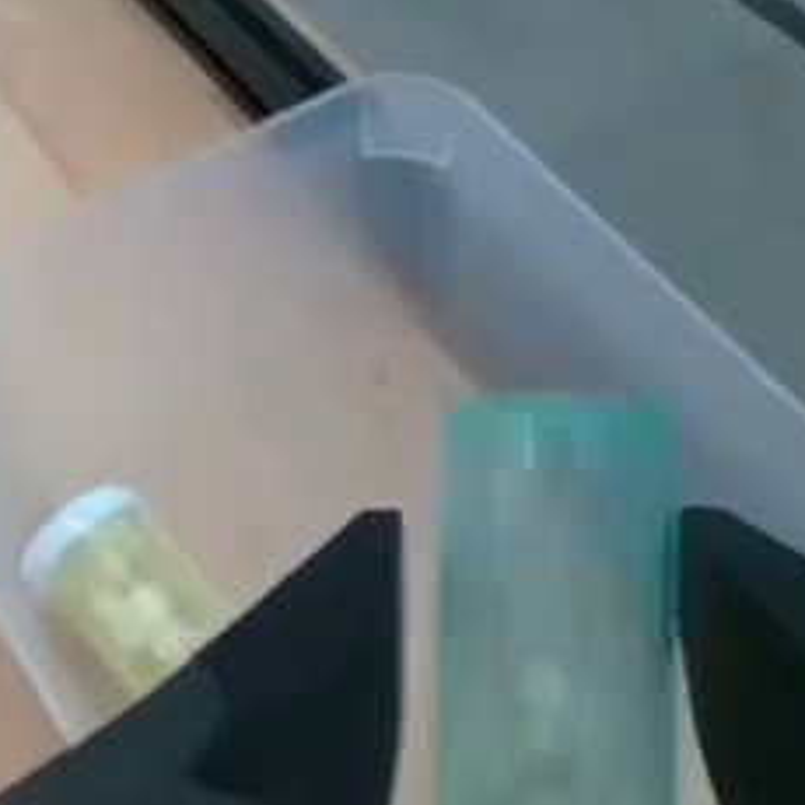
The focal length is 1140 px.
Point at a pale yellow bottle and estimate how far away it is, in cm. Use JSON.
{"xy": [117, 582], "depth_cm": 22.6}
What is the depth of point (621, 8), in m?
1.680
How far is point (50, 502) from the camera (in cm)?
24.0
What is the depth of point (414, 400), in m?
0.259
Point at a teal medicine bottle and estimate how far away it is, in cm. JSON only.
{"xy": [561, 659], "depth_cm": 10.2}
